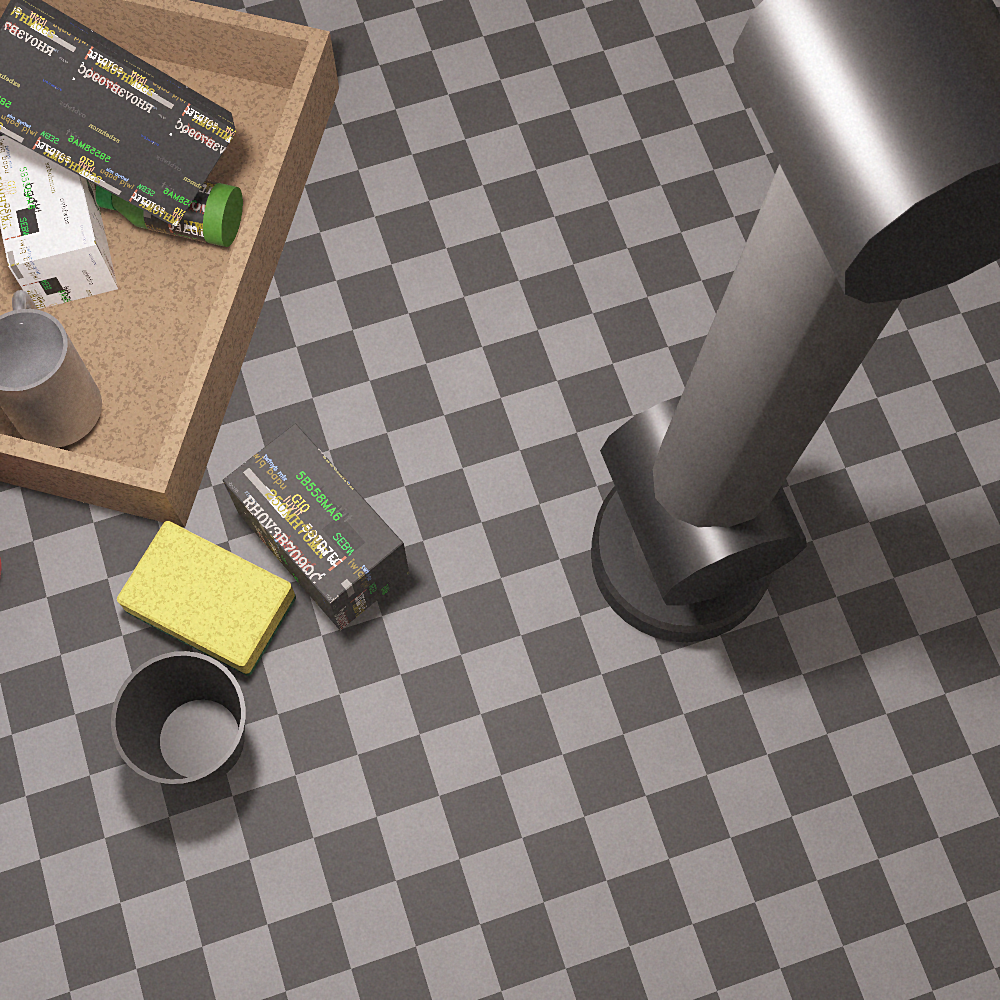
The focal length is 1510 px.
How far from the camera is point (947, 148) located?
55.0 centimetres

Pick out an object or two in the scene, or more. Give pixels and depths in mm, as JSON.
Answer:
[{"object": "box", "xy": [51, 228], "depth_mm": 1128}, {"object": "cup", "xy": [180, 719], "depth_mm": 1073}]

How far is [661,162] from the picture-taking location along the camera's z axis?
4.048 ft

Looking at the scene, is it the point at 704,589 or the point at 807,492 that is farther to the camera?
the point at 807,492

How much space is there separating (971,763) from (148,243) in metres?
0.74

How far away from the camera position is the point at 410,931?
1.03 meters

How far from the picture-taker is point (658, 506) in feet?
3.16

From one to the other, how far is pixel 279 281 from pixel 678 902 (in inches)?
22.13

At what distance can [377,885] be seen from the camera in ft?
3.40

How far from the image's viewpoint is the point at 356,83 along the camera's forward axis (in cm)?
126.0

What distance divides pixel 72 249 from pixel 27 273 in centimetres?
4.2

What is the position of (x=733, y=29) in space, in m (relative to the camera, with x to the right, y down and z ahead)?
(0.198, -0.398, 1.278)

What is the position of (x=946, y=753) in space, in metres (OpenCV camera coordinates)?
(0.316, 0.180, 1.069)

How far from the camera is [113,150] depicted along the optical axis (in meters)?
1.09

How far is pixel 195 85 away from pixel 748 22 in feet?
2.48

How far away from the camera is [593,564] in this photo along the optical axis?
3.607 feet

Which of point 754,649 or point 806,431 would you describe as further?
point 754,649

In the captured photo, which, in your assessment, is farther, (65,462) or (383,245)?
(383,245)
